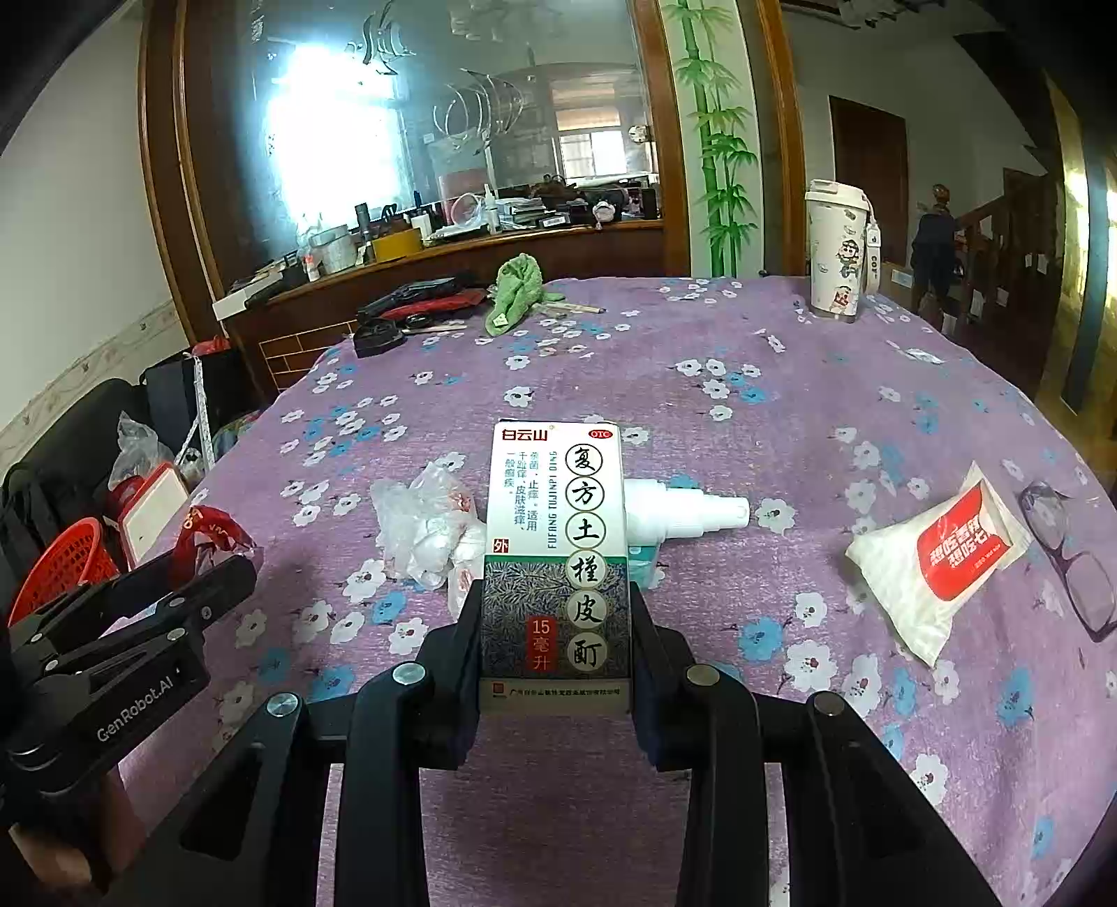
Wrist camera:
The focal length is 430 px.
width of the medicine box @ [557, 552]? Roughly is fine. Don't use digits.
three centimetres
